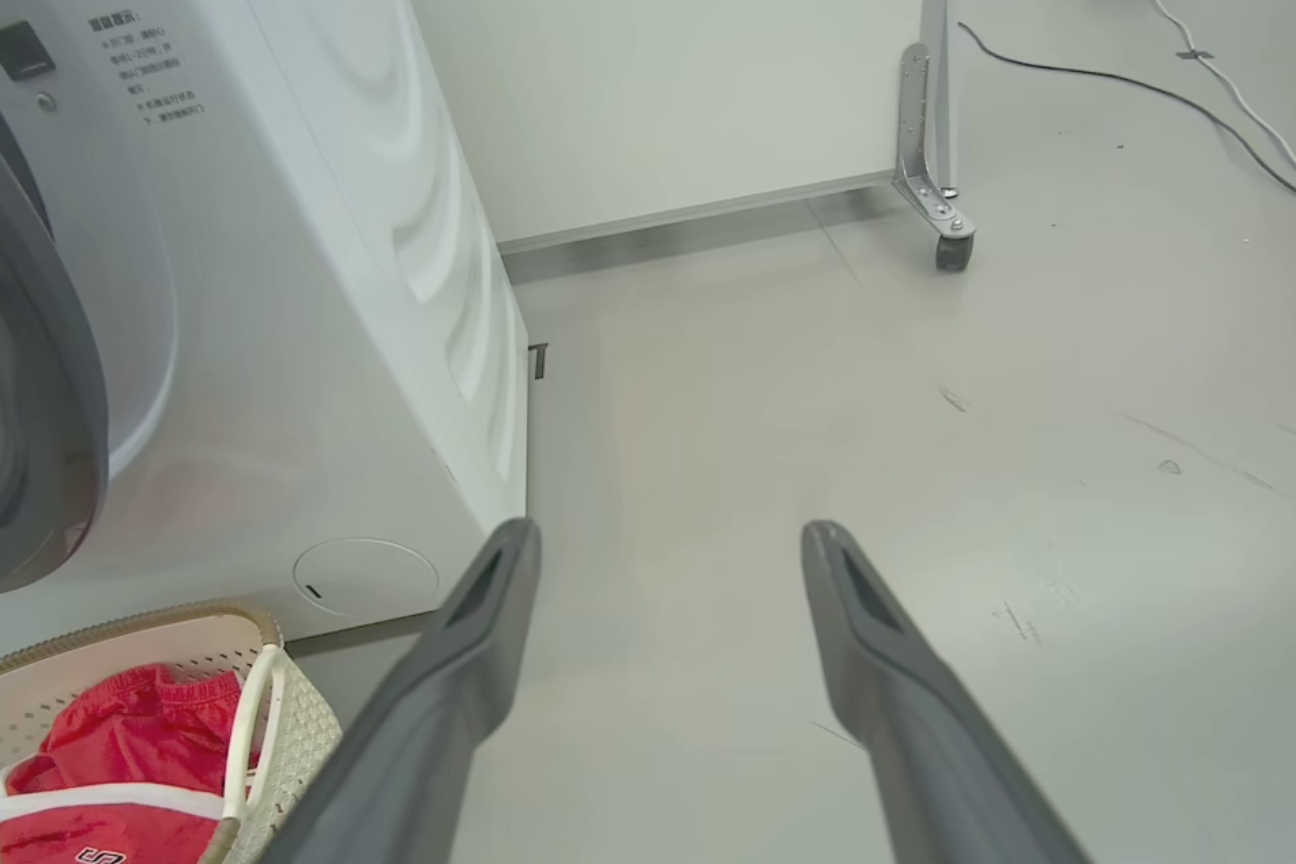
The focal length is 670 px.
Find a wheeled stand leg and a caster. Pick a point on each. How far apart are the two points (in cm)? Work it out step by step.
Wheeled stand leg: at (931, 191), depth: about 87.8 cm
Caster: at (954, 245), depth: about 81.7 cm
Offset in the image plane: about 9.3 cm
Depth offset = 87.8 - 81.7 = 6.1 cm
Straight-line distance = sqrt(offset in the image plane^2 + depth offset^2) = sqrt(9.3^2 + 6.1^2) = 11.1 cm
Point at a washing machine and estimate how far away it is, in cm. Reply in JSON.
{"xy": [150, 338], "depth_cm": 37.3}
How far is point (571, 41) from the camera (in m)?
0.770
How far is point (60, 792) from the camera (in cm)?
38.6
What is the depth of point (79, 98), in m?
0.288
